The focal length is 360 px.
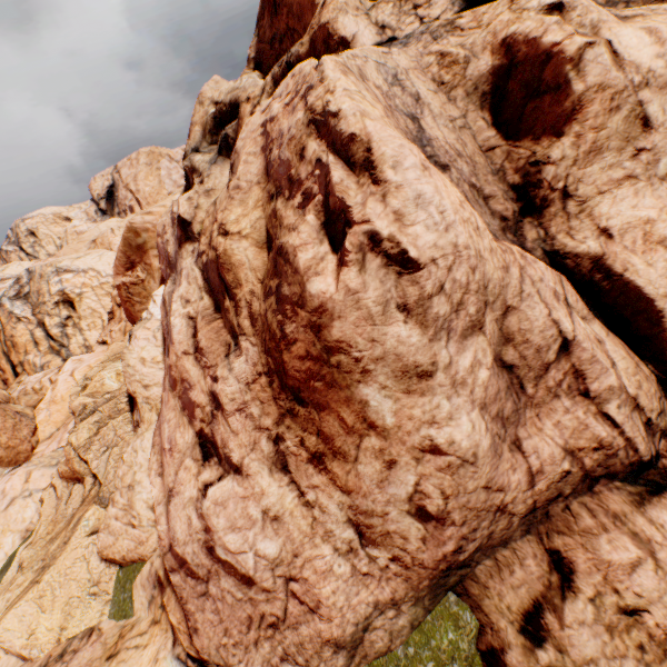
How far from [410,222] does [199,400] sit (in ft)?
11.3

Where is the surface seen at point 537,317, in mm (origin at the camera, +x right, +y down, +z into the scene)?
(1892, -153, 3351)

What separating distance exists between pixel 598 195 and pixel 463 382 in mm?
2592

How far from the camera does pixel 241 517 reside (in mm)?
3932

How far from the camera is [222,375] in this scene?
425 cm

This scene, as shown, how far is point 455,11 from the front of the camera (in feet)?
15.0

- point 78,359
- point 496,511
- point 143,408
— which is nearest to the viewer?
point 496,511

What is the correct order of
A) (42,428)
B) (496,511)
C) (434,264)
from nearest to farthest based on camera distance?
1. (434,264)
2. (496,511)
3. (42,428)

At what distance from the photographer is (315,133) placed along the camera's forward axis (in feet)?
11.2

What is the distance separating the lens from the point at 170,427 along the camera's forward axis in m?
5.03

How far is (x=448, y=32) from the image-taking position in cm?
433

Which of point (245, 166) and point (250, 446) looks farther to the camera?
point (245, 166)

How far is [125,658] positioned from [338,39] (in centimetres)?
954

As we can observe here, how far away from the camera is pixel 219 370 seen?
434 centimetres

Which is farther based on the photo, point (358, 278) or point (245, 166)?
point (245, 166)

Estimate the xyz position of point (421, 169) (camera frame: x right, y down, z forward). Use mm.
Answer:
(720, -1346, 2902)

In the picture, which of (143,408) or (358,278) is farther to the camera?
(143,408)

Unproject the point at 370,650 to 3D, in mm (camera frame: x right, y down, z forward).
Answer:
(384, 3327, 3821)

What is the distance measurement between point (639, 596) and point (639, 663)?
1.57 ft

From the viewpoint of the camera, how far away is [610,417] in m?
3.46

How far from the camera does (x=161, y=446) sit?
208 inches

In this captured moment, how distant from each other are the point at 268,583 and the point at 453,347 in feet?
10.8

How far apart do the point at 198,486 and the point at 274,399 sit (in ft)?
5.40
